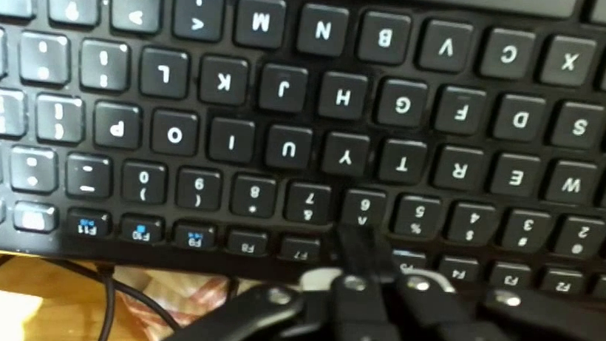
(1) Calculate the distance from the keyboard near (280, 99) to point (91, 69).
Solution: 0.063m.
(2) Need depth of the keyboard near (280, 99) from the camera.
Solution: 0.181m.
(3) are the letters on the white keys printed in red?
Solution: no, the keys are black and their letters are white.
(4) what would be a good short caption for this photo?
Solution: robot gripper over an upside-down keyboard
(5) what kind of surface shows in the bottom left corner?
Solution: a yellowish-brown, wood-like surface
